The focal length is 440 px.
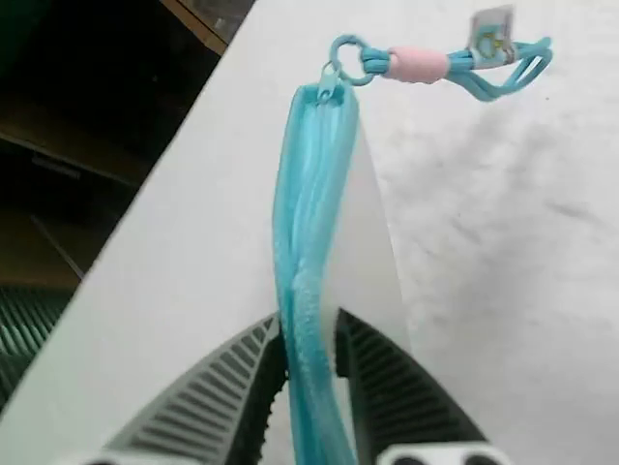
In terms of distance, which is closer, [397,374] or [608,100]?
[397,374]

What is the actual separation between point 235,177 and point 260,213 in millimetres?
45

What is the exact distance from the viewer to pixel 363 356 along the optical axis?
113 mm

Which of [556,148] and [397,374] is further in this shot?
[556,148]

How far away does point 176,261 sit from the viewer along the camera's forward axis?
408 millimetres

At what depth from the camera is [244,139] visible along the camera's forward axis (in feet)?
1.263

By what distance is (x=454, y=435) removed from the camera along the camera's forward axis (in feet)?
0.292

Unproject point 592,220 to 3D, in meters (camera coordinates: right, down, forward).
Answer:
(0.165, -0.009, 0.255)

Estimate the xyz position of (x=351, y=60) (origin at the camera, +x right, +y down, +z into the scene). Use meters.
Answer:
(0.033, -0.137, 0.343)

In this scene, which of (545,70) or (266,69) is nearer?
(545,70)

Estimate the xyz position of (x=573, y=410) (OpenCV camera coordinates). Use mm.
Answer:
(147, 97, 243)

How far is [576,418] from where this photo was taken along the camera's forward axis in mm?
242

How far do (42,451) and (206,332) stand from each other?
280 millimetres

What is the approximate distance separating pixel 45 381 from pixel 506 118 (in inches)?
20.82

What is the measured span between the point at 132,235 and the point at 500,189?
0.344m

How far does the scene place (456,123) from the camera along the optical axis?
0.972 feet

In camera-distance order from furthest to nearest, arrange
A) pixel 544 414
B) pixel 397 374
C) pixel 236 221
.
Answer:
pixel 236 221 > pixel 544 414 > pixel 397 374

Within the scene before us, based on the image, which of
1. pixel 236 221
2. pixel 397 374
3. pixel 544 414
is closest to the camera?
pixel 397 374

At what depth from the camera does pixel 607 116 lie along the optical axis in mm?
255

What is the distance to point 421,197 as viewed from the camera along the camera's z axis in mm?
303

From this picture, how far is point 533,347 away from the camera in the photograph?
0.848ft

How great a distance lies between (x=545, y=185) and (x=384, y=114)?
11.9 cm
